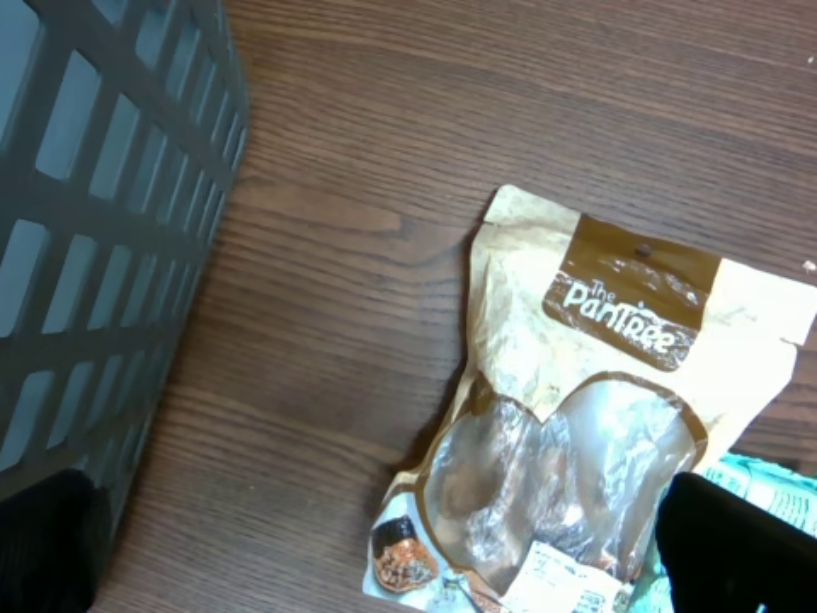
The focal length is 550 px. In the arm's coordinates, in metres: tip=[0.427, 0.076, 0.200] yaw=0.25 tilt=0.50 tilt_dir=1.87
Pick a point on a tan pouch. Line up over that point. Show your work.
Tan pouch: pixel (637, 338)
Spot straight below the gripper: (376, 389)
Error right in the image ≈ 0.130 m
Error up in the image ≈ 0.030 m
Image right, in the arm's axes = (cos(yaw), sin(yaw)) = (cos(0.25), sin(0.25)) = (0.969, 0.247)
Image up, in the arm's axes = (-sin(yaw), cos(yaw)) = (-0.247, 0.969)
Move = error right × image right + error up × image up = 0.130 × (0.969, 0.247) + 0.030 × (-0.247, 0.969) = (0.119, 0.061) m
Goal = tip + move = (0.427, 0.076) + (0.119, 0.061) = (0.546, 0.137) m
Length of the move = √(0.119² + 0.061²) = 0.134 m
Lined up before the move (within 0.02 m)? 0.134 ≥ 0.02, so no
